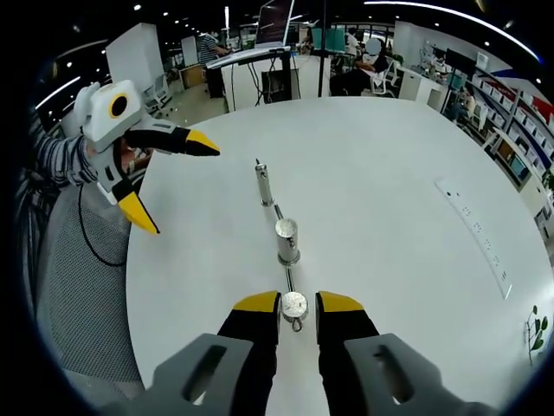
How far back from the lens is the point at (169, 182)?
297 millimeters.
How far into the scene is the point at (364, 165), counting from the camera?
300 millimeters.
How far are the point at (169, 182) and the point at (364, 165) from each other?
367 millimeters.
What's the depth to the point at (184, 222)?
241 millimeters.
